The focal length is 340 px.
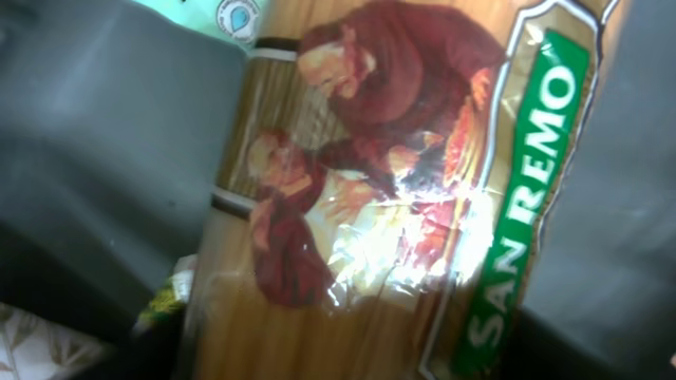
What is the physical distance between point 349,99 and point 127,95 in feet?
0.30

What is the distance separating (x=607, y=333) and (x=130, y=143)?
0.19 meters

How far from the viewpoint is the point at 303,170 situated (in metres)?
0.07

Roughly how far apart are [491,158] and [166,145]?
106 millimetres

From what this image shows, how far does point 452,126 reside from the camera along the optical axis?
0.07 metres

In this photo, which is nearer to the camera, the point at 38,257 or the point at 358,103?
the point at 358,103

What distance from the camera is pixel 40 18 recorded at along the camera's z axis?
10.0cm

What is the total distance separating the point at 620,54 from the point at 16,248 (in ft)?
0.75

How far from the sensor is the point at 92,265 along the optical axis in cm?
13.1

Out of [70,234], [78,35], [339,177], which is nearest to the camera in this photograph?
[339,177]

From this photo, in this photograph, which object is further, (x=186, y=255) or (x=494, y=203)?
(x=186, y=255)

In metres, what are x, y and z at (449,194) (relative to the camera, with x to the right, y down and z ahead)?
(0.021, 0.001, 0.067)

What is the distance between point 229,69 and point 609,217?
0.482 feet

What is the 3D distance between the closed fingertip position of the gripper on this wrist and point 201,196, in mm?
66

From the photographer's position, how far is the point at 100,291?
13.3 centimetres

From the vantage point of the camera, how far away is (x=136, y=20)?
0.11 m

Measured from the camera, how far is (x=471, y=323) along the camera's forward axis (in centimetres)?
6.9

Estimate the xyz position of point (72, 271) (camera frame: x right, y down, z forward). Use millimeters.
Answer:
(-104, 31, 132)

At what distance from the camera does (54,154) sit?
12.0 cm

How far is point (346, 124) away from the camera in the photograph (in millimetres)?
66

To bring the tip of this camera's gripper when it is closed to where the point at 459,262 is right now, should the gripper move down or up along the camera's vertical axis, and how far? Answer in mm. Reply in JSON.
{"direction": "up", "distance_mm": 20}

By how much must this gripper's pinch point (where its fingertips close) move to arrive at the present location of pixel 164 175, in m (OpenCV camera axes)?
(-0.062, -0.039, 0.028)

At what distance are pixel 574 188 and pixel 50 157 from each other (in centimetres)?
18.9

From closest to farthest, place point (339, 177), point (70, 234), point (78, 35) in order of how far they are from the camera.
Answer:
point (339, 177) < point (78, 35) < point (70, 234)

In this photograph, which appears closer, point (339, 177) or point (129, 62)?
point (339, 177)

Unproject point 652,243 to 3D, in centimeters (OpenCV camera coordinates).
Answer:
(11.8, 2.0, 12.8)

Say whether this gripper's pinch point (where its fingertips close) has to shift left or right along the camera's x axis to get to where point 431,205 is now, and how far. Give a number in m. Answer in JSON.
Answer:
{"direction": "right", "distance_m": 0.019}
